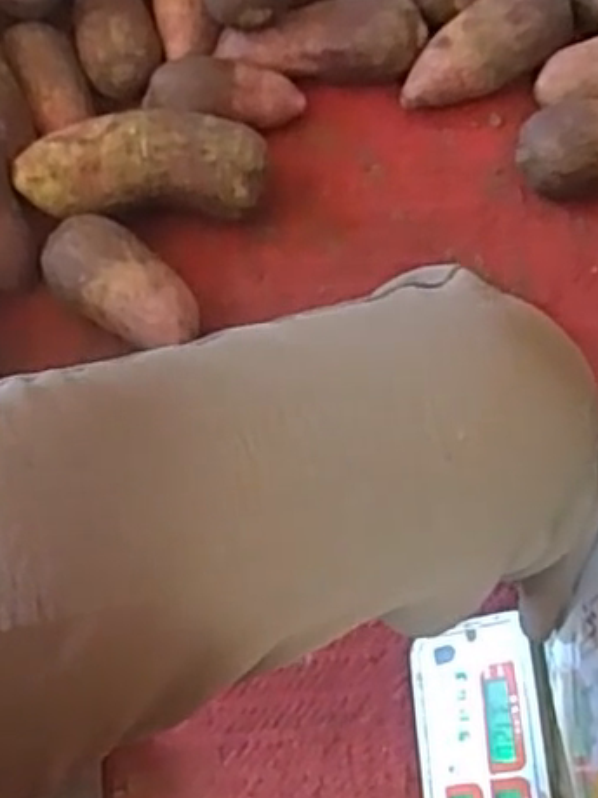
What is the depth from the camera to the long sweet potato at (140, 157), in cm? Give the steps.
Edges: (12, 167), (268, 165)
Actual size across the view ≈ 20.3 cm
Size in the image = √((268 - 12)² + (167 - 165)²) = 256 px
Focal length ≈ 1060 px
Distance = focal length · actual size / size in the image = 1060 · 20.3 / 256 = 84.1 cm
